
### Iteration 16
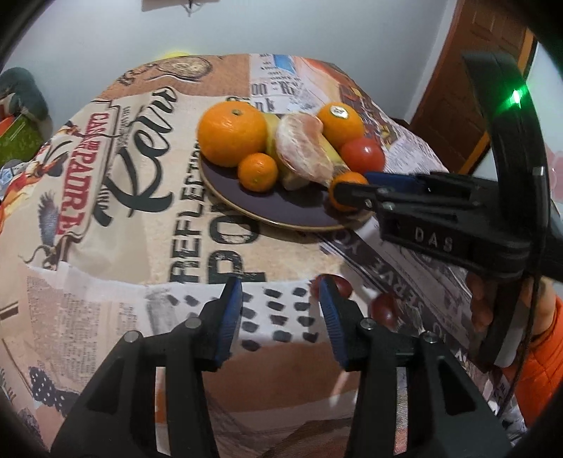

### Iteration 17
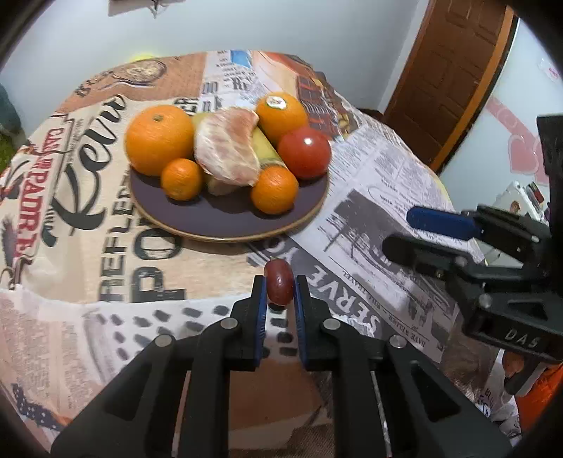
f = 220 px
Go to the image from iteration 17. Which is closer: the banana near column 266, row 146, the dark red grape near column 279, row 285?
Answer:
Looks like the dark red grape.
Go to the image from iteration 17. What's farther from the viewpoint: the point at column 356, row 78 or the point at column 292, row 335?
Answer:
The point at column 356, row 78 is deeper.
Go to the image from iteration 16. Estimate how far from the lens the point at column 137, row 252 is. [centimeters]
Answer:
14.4 cm, roughly.
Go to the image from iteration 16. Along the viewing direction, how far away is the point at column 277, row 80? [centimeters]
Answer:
It's roughly 38.5 cm from the lens.
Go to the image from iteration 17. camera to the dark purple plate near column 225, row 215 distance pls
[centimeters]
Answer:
The depth is 16.7 cm.
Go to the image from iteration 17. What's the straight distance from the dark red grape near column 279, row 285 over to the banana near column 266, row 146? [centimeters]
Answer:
About 12.1 cm, straight-line.
